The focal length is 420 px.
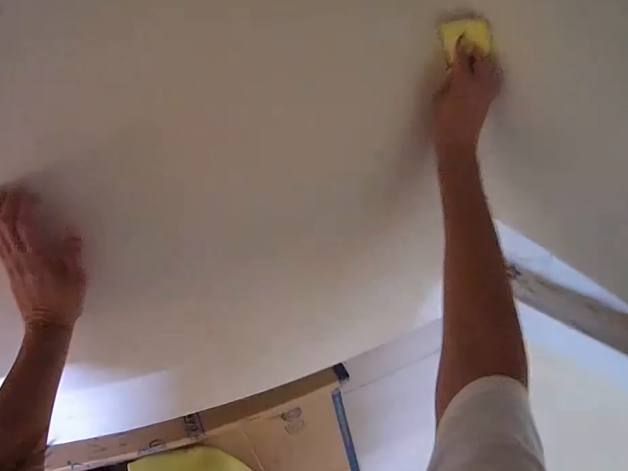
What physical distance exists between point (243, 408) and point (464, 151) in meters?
0.420

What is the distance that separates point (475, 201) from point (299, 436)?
48.0 cm

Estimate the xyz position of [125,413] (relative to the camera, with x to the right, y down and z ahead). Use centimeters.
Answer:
(-22.6, 22.7, 44.9)

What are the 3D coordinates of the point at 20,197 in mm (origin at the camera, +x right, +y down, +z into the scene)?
(-264, -28, 312)

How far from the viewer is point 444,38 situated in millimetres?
452

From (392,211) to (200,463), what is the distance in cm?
43.0

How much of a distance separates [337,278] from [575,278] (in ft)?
1.002

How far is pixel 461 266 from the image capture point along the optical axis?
0.398m

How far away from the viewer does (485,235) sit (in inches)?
15.84

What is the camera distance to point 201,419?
51.0 cm

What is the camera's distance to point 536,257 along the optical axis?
49.4 centimetres

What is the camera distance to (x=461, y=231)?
413 mm

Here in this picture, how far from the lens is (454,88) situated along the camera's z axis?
441 mm

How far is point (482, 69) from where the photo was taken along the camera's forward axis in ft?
1.438

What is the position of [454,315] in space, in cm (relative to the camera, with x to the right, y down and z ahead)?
(13.4, 7.8, 38.2)

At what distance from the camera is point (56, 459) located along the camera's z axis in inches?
17.12
